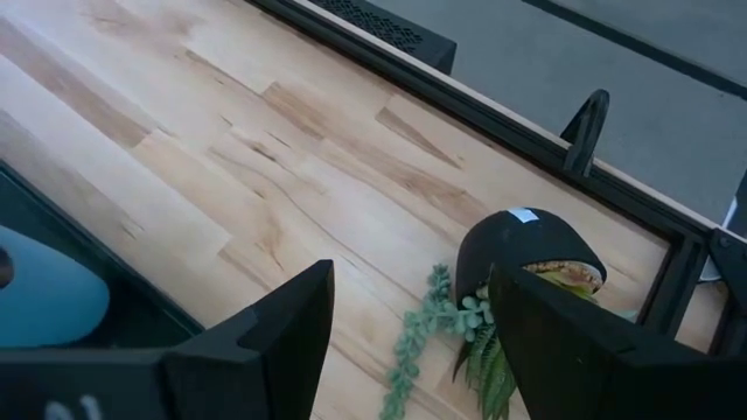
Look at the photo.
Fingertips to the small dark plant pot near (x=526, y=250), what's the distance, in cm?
15.3 centimeters
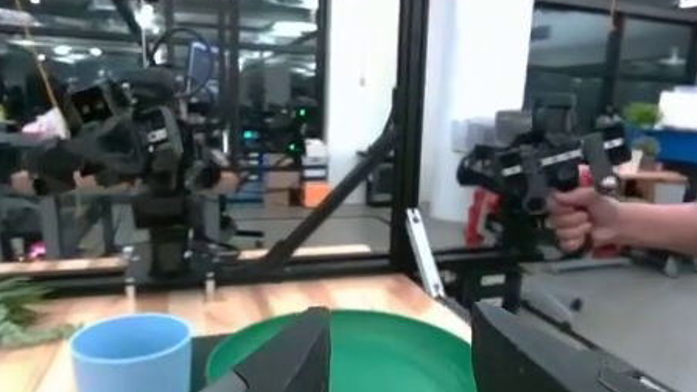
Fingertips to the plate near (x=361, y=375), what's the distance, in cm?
41.8 centimeters
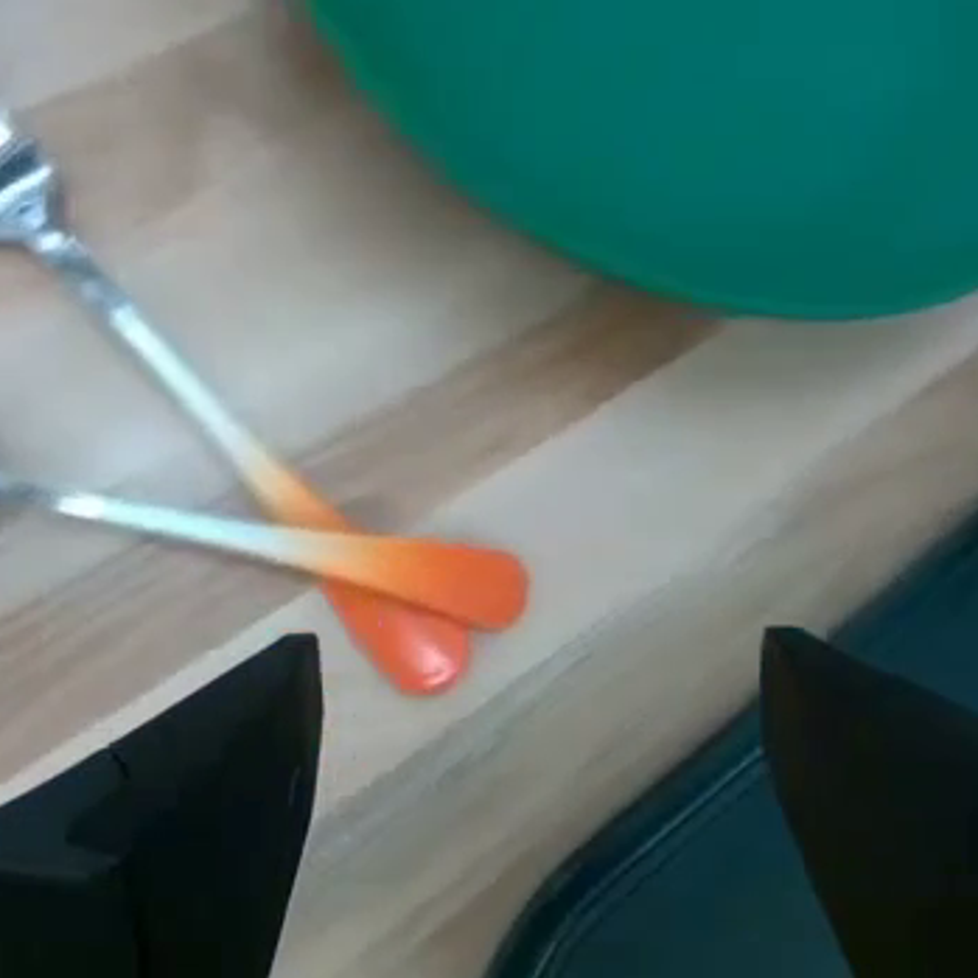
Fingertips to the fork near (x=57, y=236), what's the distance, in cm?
17.9 centimeters
